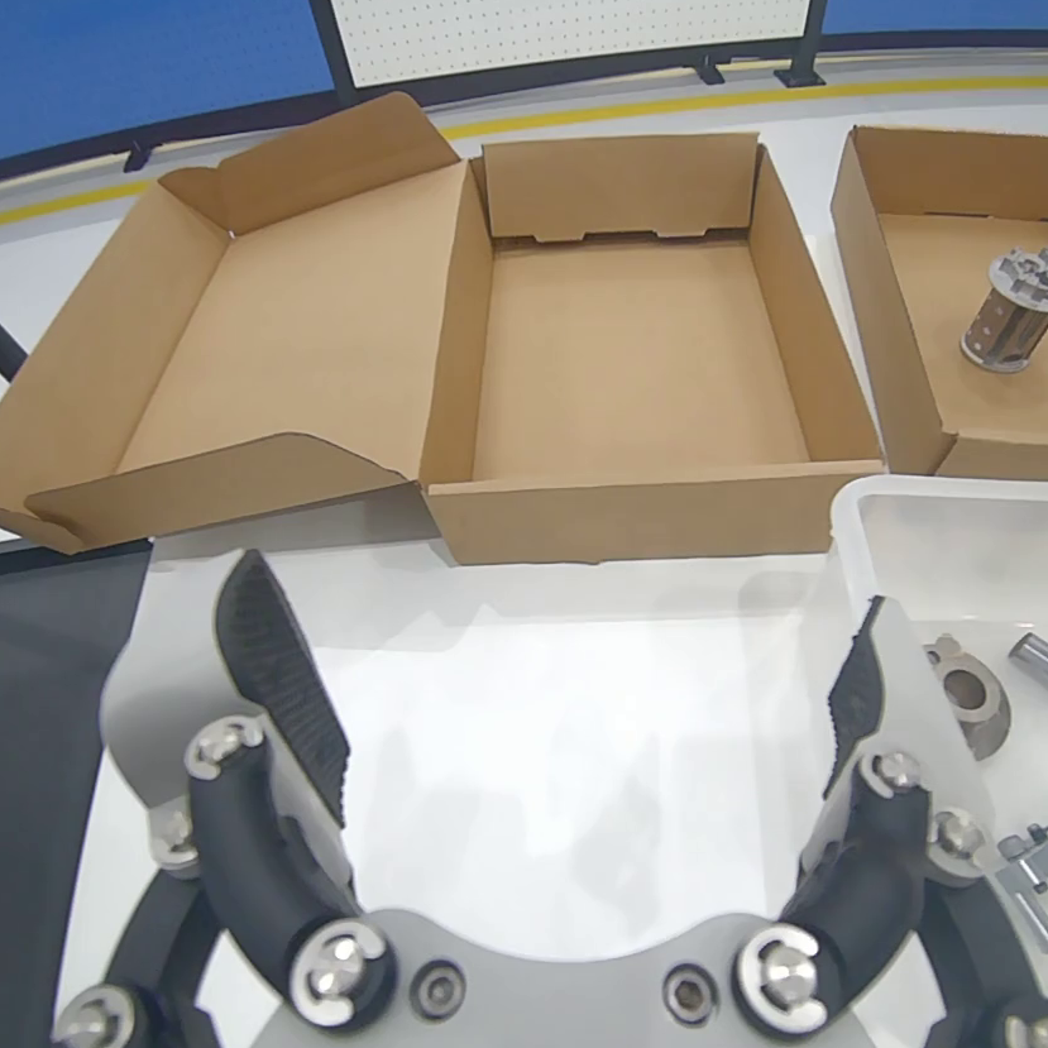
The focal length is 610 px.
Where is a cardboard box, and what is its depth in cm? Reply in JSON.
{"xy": [592, 344], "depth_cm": 40.4}
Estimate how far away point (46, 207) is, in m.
1.328
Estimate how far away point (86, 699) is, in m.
0.324
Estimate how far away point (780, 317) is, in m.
0.385
